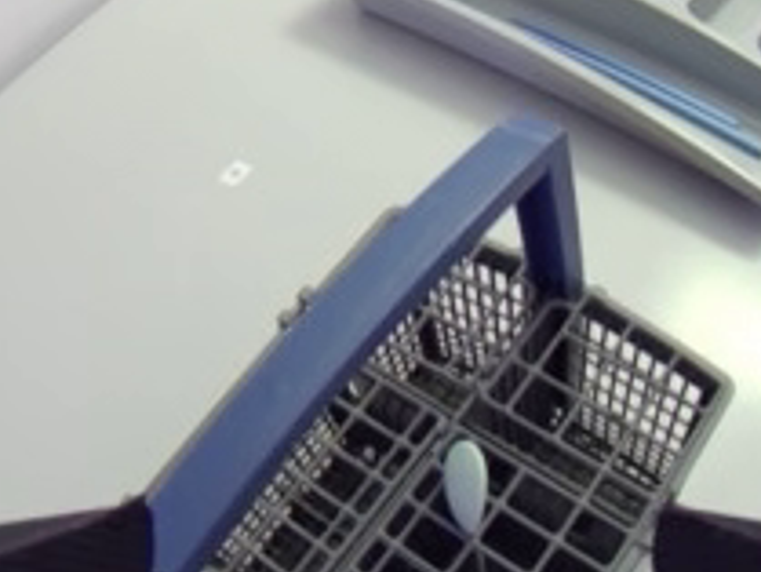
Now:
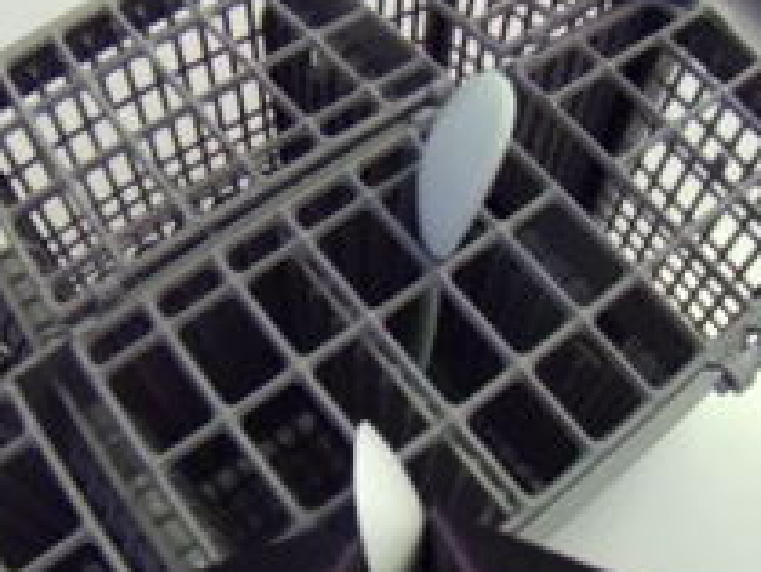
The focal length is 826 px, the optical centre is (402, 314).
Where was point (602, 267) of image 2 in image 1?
[561, 507]
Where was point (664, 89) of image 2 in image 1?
[581, 366]
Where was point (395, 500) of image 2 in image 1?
out of view
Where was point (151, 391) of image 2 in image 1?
out of view
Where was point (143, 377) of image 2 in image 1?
out of view
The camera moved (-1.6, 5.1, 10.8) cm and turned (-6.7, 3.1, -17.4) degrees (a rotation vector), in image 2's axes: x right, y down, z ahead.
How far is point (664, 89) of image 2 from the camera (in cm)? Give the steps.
In image 1: (581, 366)
Lens distortion: too large to triangulate
Depth ≈ 17.5 cm
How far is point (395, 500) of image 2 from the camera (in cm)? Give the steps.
In image 1: out of view, so can't triangulate
Depth ≈ 10.2 cm
